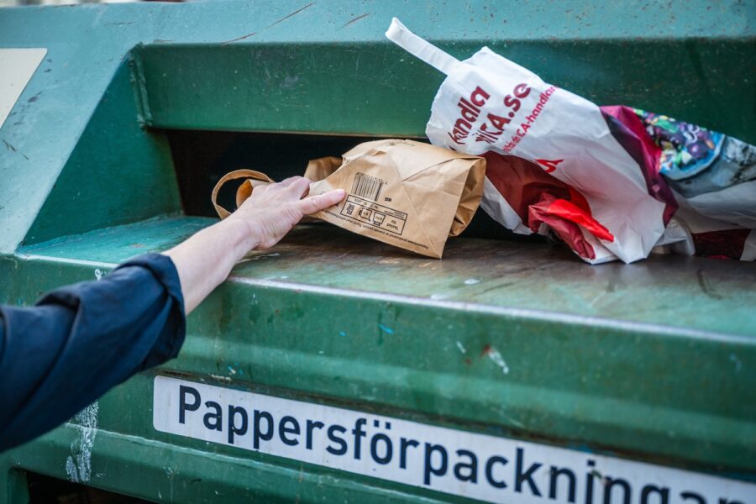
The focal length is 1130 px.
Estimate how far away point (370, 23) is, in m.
1.594
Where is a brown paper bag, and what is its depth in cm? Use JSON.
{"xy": [391, 191], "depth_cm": 148.6}
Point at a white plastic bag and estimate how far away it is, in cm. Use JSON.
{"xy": [544, 142], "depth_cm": 144.5}
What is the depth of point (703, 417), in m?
1.211
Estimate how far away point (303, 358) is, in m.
1.377
